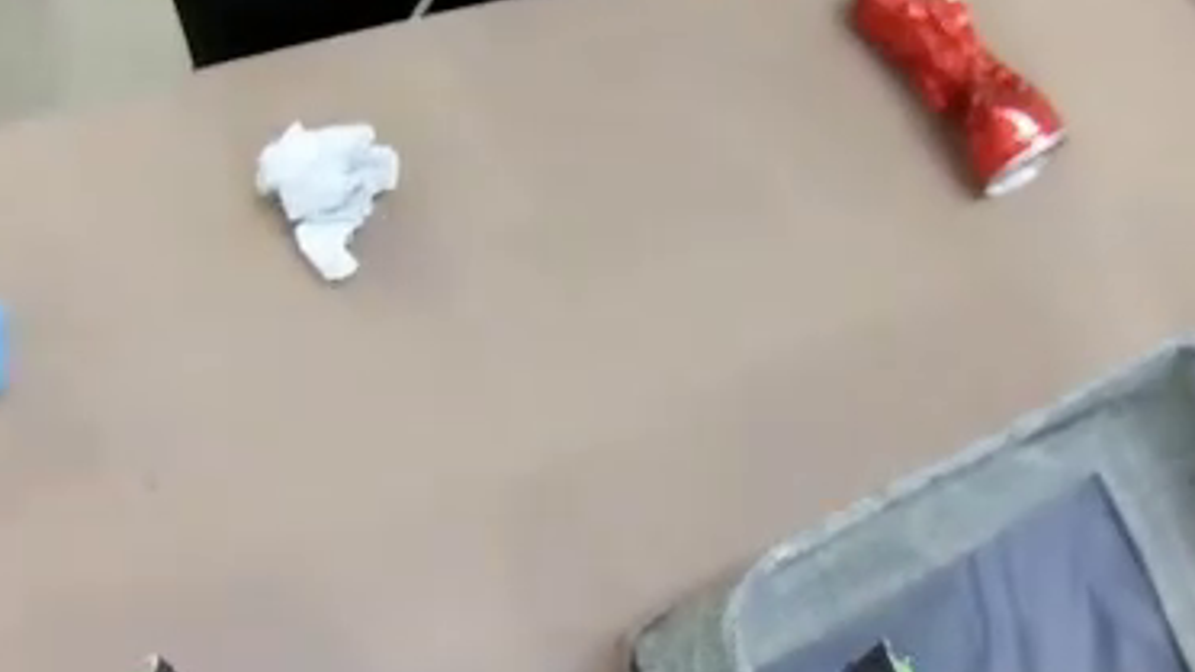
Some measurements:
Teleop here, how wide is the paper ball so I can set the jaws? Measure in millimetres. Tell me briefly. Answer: In reality, the paper ball is 49 mm wide.
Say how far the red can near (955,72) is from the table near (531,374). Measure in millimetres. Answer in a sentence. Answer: In the real scene, the red can and the table are separated by 266 mm, point to point.
